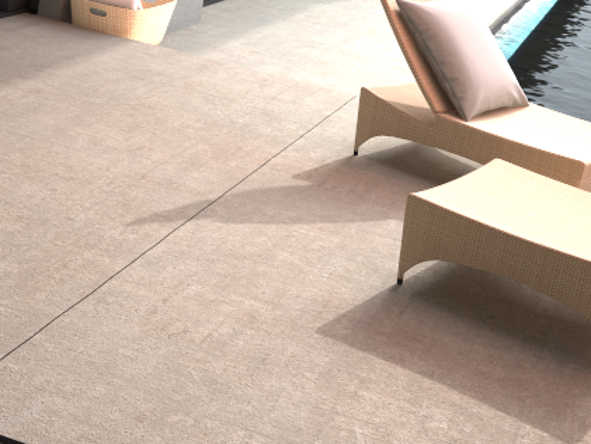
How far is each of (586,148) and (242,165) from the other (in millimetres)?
1358

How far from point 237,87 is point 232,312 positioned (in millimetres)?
2528

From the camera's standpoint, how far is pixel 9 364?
3.05 metres

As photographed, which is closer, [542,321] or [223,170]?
[542,321]

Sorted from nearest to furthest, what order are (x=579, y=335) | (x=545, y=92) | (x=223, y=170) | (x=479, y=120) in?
(x=579, y=335) → (x=223, y=170) → (x=479, y=120) → (x=545, y=92)

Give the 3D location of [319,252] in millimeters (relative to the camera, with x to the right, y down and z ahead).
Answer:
(78, 94, 4096)

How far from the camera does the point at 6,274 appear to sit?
11.5 feet

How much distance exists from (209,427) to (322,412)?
0.31 metres

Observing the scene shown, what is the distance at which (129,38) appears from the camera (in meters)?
6.54

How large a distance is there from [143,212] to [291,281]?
0.62m

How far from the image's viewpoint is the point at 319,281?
3.87 m

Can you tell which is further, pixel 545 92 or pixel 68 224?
pixel 545 92

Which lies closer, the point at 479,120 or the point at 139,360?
the point at 139,360

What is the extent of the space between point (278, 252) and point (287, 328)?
55 centimetres

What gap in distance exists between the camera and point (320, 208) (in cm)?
450

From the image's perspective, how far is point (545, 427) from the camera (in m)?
3.24

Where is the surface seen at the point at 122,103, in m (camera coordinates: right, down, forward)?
(-0.74, -0.51, 5.31)

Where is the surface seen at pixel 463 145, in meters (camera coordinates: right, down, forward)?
(0.66, -0.30, 4.88)

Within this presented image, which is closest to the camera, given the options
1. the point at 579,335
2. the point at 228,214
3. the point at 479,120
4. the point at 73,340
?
the point at 73,340

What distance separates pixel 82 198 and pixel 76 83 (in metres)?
1.43

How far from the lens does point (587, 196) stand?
167 inches

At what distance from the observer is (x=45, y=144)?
462cm

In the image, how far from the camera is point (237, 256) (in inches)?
155
